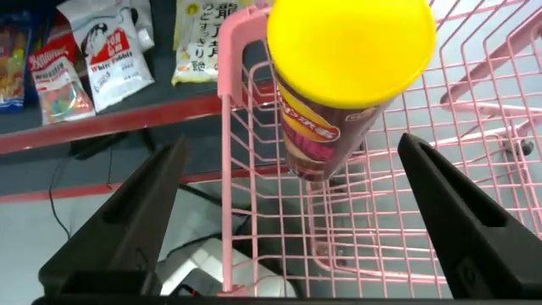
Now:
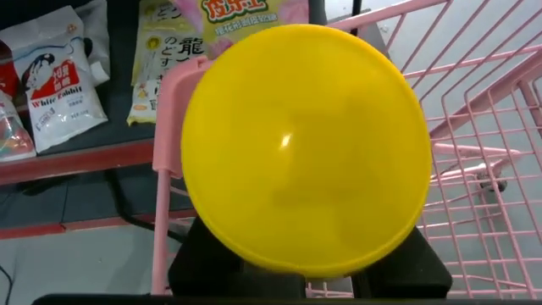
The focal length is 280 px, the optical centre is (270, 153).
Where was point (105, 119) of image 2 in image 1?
[152, 80]
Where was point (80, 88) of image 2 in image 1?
[131, 53]
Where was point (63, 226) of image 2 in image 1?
[109, 187]
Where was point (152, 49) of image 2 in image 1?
[192, 15]
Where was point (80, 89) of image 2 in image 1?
[130, 54]
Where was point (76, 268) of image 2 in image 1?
hidden
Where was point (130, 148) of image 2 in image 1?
[175, 106]
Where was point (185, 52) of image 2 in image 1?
[221, 17]
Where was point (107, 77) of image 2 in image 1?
[152, 43]
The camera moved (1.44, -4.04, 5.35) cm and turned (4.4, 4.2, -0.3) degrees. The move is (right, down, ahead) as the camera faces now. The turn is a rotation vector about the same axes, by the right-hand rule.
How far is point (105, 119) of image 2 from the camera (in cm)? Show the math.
Match in image 1: (152, 80)
Lens distortion: small
Without the rotation = (152, 80) rotated by (-4.4, -4.2, 0.3) degrees = (130, 100)
Parallax in x = 130 - 105 = 25 px
Pixels from centre = 130 - 270 = -140 px
Depth = (focal length * move right - pixels from centre * move ahead) / parallax = (280 * 1.44 - (-140) * 5.35) / 25 = (403.2 - (-749)) / 25 = 1152.2 / 25 = 46.1 cm
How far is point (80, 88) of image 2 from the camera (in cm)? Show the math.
Match in image 1: (131, 53)
Lens distortion: small
Without the rotation = (131, 53) rotated by (-4.4, -4.2, 0.3) degrees = (109, 72)
Parallax in x = 109 - 80 = 29 px
Pixels from centre = 109 - 270 = -161 px
Depth = (focal length * move right - pixels from centre * move ahead) / parallax = (280 * 1.44 - (-161) * 5.35) / 29 = (403.2 - (-861.35)) / 29 = 1264.55 / 29 = 43.6 cm
